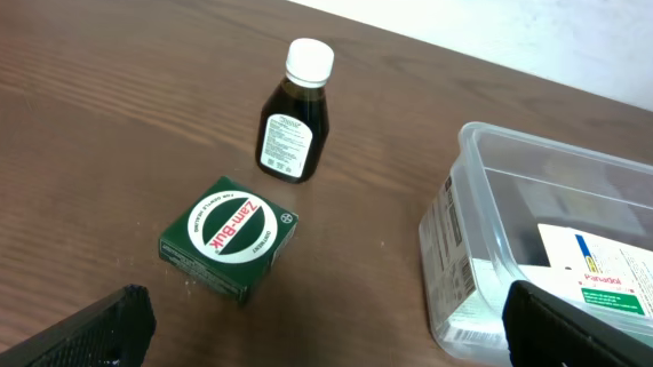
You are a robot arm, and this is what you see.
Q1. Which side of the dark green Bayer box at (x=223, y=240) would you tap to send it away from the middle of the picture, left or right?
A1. right

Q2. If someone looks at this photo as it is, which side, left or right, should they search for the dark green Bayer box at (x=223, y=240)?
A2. left

